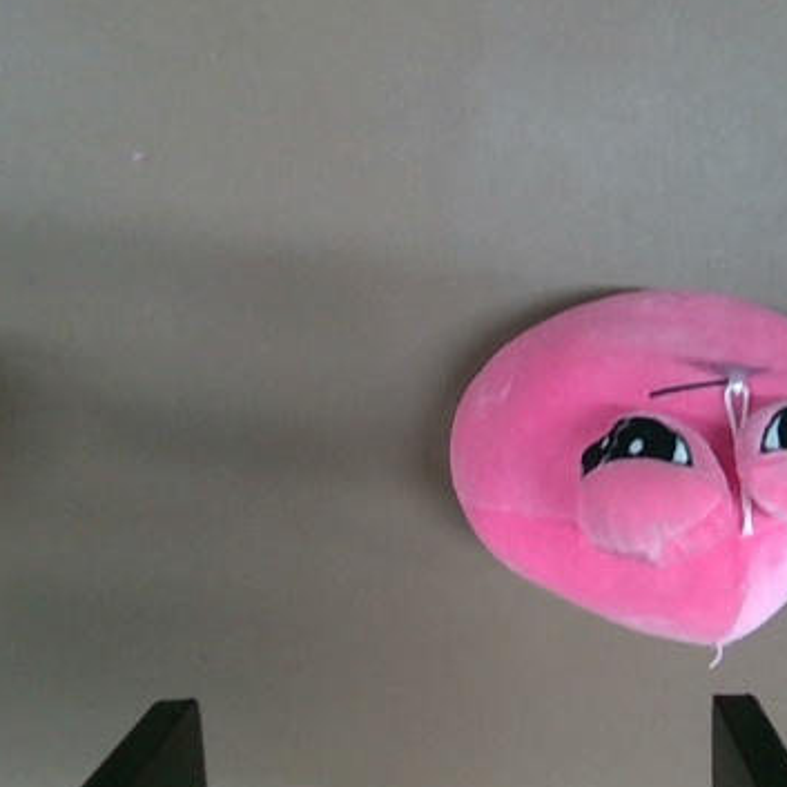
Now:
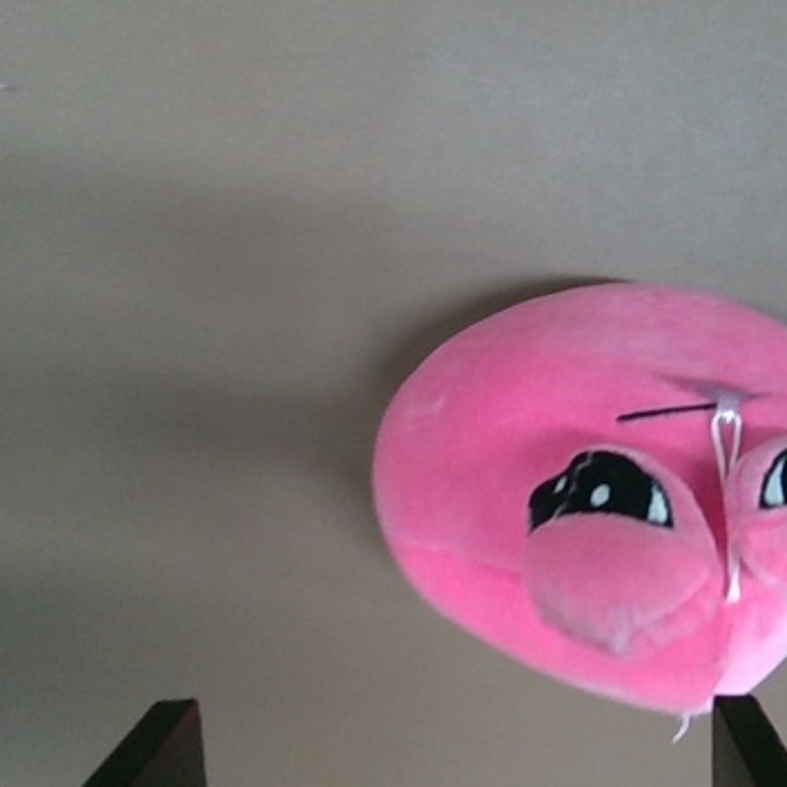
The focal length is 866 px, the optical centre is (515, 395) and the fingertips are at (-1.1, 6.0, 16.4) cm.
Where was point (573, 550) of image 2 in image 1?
[616, 486]
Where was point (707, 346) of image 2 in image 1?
[722, 336]
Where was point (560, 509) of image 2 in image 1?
[605, 458]
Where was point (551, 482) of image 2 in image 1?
[597, 443]
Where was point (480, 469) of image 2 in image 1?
[540, 441]
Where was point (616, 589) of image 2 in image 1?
[650, 511]
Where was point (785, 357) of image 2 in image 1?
out of view
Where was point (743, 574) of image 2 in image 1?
[754, 510]
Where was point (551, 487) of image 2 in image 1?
[598, 445]
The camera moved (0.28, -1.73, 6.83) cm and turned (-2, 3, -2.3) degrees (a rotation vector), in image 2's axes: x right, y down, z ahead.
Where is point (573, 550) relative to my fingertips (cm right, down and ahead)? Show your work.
Match in image 1: (616, 486)
Lens distortion: small
With the camera's turn undone = (616, 486) rotated by (2, -3, 2.3) degrees = (567, 458)
Shift in y = 458 - 550 = -92 px
Pixels from centre = 458 - 395 = 63 px
Depth = (focal length * move down - pixels from centre * move ahead) / shift = (866 * (-1.73) - 63 * 6.83) / (-92) = (-1498.18 - 430.29) / (-92) = -1928.47 / (-92) = 21.0 cm
Right of the camera = (x - centre x) * depth / focal length = (573 - 515) * 21.0 / 866 = 1.4 cm
Down from the camera = (y - centre y) * depth / focal length = (550 - 395) * 21.0 / 866 = 3.8 cm
From the fingertips = (right, down, depth) - fingertips = (1.4, 3.8, 21.0) - (-1.1, 6.0, 16.4) = (2.5, -2.2, 4.6) cm
Between the fingers? no
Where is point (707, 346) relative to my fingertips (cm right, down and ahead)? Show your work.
Match in image 1: (722, 336)
Lens distortion: small
With the camera's turn undone = (722, 336) rotated by (2, -3, 2.3) degrees = (678, 314)
Shift in y = 314 - 346 = -32 px
Pixels from centre = 314 - 395 = -81 px
Depth = (focal length * move down - pixels from centre * move ahead) / shift = (866 * (-1.73) - (-81) * 6.83) / (-32) = (-1498.18 - (-553.23)) / (-32) = -944.95 / (-32) = 29.5 cm
Right of the camera = (x - centre x) * depth / focal length = (707 - 515) * 29.5 / 866 = 6.5 cm
Down from the camera = (y - centre y) * depth / focal length = (346 - 395) * 29.5 / 866 = -1.7 cm
From the fingertips = (right, down, depth) - fingertips = (6.5, -1.7, 29.5) - (-1.1, 6.0, 16.4) = (7.6, -7.7, 13.1) cm
Between the fingers? no
